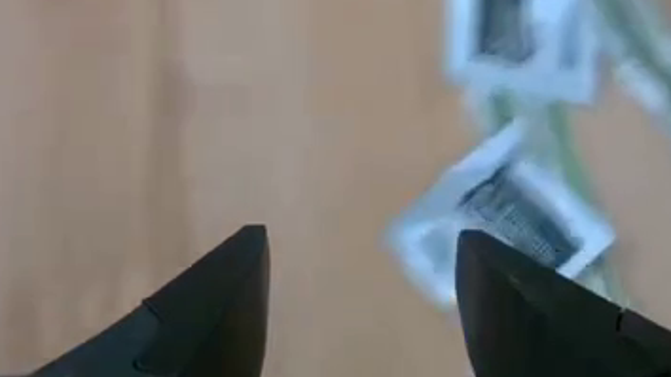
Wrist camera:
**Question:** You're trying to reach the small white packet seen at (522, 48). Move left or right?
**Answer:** right

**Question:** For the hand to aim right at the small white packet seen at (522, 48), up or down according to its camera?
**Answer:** up

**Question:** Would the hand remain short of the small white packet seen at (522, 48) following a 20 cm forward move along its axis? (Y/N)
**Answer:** N

